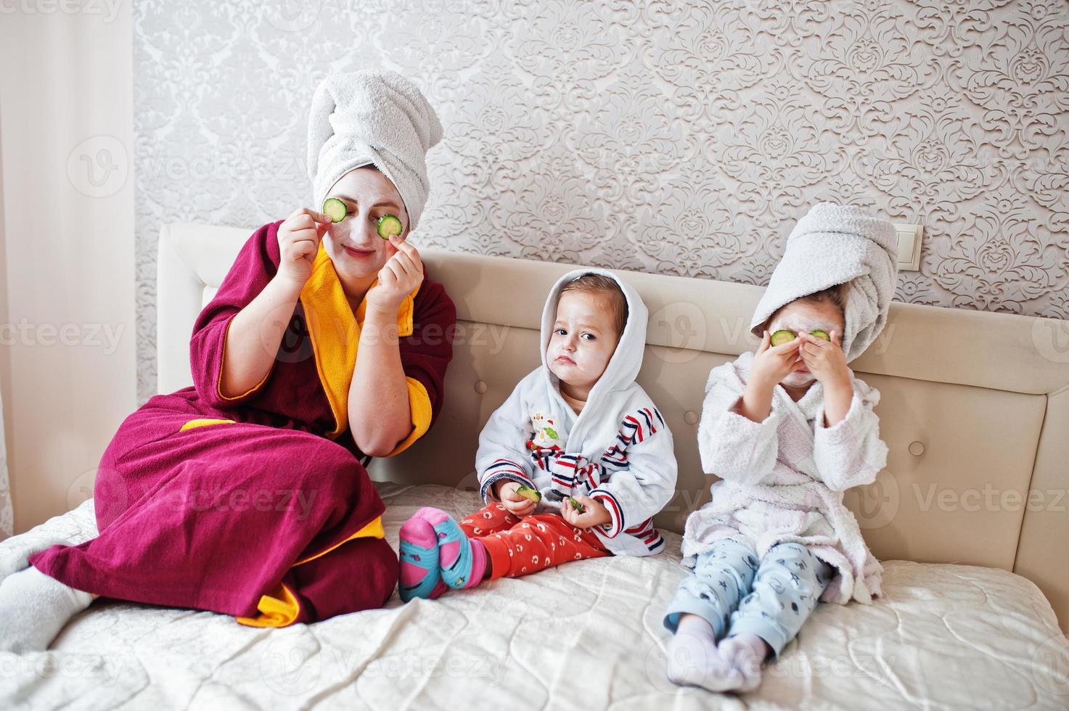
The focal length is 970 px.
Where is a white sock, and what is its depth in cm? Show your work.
Position in the image: (698, 656)
Edge pixels: (679, 620), (718, 691)
Size in pixels = sqrt((718 - 679)**2 + (691 - 620)**2) = 81 px
Real size ~ 11.0 cm
Distance from the camera = focal length * real size / size in pixels = 970 * 11.0 / 81 = 131.7 cm
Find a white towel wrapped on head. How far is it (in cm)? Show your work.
Position in the image: (835, 264)
Edge pixels: (752, 331), (894, 229)
Size in pixels = sqrt((894 - 752)**2 + (331 - 229)**2) = 175 px
Real size ~ 30.0 cm
Distance from the camera = focal length * real size / size in pixels = 970 * 30.0 / 175 = 166.3 cm
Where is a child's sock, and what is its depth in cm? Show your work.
Position in the image: (419, 559)
Edge pixels: (417, 511), (422, 597)
Size in pixels = sqrt((422 - 417)**2 + (597 - 511)**2) = 86 px
Real size ~ 13.1 cm
Distance from the camera = focal length * real size / size in pixels = 970 * 13.1 / 86 = 147.8 cm
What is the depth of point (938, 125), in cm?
181.2
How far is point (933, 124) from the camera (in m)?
1.81
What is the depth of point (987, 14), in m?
1.76
